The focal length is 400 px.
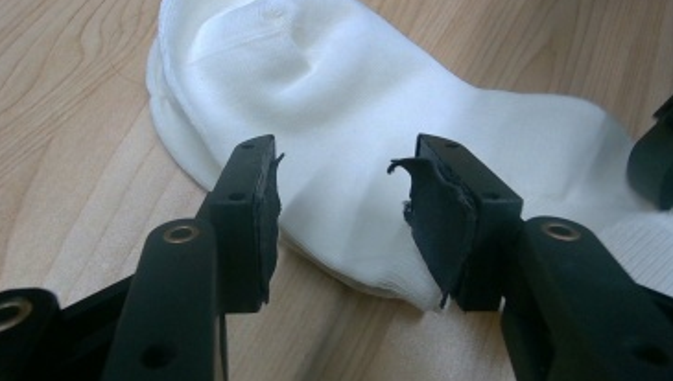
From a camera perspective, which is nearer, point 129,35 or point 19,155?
point 19,155

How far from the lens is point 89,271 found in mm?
113

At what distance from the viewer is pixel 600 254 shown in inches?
2.65

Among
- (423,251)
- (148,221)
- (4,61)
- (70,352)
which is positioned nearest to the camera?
(70,352)

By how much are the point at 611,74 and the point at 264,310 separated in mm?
157

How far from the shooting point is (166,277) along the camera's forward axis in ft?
0.20

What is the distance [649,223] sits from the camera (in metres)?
0.09

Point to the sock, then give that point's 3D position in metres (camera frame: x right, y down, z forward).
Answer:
(362, 115), at (0.008, -0.024, 0.125)

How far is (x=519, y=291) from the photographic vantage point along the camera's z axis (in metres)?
0.07

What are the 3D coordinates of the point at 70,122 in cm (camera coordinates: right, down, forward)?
(-9.2, -2.4, 13.3)

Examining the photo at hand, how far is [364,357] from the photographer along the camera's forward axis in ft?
0.36

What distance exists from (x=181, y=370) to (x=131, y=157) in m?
0.10

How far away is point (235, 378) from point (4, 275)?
0.240 ft

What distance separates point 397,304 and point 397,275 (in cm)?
2.1

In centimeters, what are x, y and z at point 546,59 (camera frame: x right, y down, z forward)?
(8.3, -5.2, 15.9)

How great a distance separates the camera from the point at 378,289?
0.353 ft

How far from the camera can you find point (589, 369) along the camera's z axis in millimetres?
52

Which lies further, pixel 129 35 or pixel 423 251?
pixel 129 35
